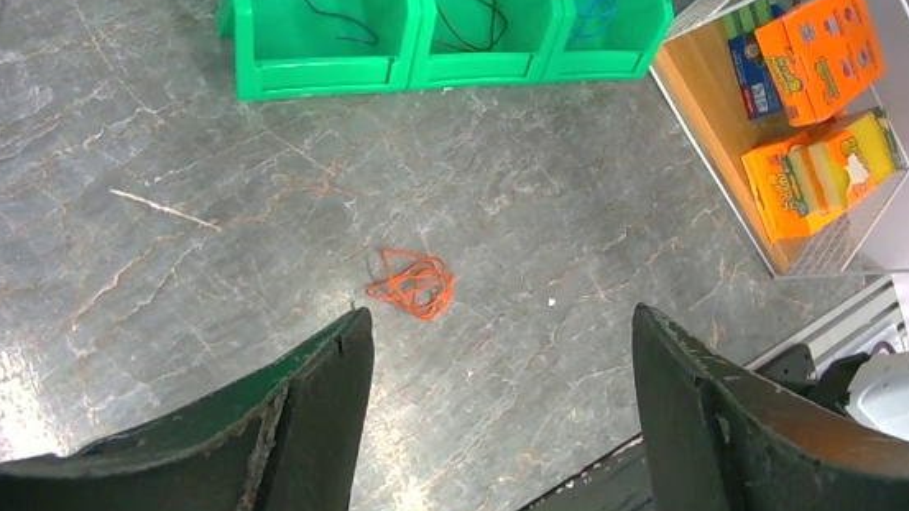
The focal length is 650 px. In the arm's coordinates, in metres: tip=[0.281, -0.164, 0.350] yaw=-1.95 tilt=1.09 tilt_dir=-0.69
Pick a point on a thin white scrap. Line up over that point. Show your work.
Thin white scrap: at (161, 207)
Going straight down, the gripper lands at: (260, 327)
Gap right in the image: about -0.065 m
Gap up in the image: about 0.077 m
Image right, in the arm's axes = (cos(yaw), sin(yaw)) = (cos(-1.95), sin(-1.95)) = (-0.370, -0.929)
Image up, in the arm's axes = (-sin(yaw), cos(yaw)) = (0.929, -0.370)
Move = gap right * image right + gap up * image up = -0.065 * (-0.370, -0.929) + 0.077 * (0.929, -0.370) = (0.096, 0.032) m
Target = tip + move = (0.281, -0.164) + (0.096, 0.032) = (0.377, -0.132) m
Length of the move = sqrt(0.096^2 + 0.032^2) = 0.101 m
Already lined up (within 0.02 m)? 0.101 >= 0.02, so no
